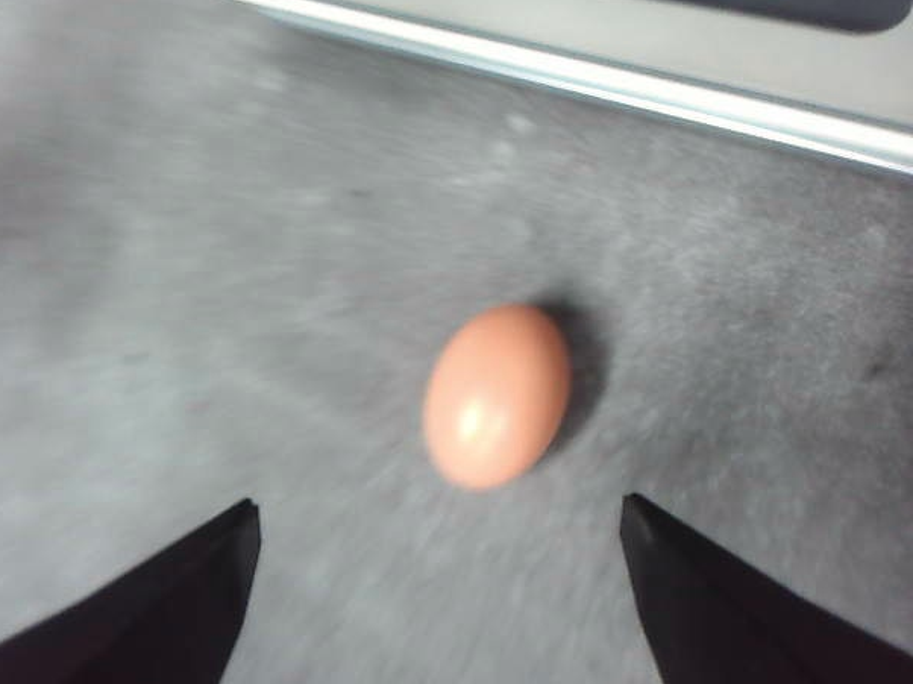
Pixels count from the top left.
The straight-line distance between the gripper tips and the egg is 3.2 in.
